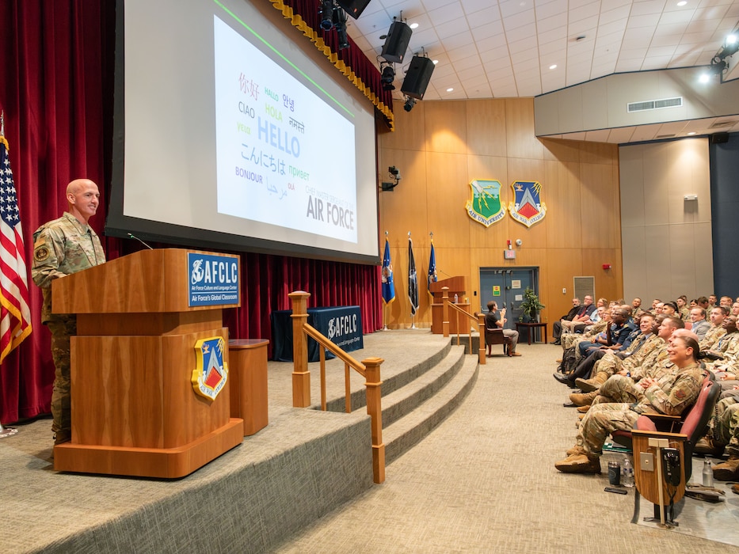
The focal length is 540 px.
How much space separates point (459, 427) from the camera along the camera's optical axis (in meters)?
5.20

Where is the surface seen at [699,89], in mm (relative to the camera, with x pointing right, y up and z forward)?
(7203, 4106, 12010)

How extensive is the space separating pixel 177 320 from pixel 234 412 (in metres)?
0.84

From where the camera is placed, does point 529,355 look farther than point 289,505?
Yes

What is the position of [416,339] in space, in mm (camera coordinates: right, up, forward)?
(768, -1027, 8927)

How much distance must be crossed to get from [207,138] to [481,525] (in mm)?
3697

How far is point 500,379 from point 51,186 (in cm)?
627

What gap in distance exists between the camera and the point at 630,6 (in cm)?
908

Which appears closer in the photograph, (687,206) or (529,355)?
(529,355)

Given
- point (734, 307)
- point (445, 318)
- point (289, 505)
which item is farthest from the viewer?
point (445, 318)

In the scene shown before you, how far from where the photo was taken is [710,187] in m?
13.2

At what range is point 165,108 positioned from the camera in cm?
422

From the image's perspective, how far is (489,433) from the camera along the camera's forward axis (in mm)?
4979

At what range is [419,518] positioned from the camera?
9.85ft

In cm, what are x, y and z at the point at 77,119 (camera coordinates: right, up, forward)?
(-218, 118, 396)

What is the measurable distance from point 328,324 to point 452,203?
24.0 feet

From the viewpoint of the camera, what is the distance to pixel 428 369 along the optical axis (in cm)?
654

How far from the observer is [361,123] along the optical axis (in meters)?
9.06

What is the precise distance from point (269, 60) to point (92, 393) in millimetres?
4683

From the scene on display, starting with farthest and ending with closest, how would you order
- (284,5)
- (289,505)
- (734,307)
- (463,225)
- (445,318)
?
(463,225) > (445,318) > (734,307) > (284,5) > (289,505)

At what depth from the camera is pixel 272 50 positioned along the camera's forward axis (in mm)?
5988

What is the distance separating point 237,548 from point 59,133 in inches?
126

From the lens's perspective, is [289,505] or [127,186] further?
[127,186]
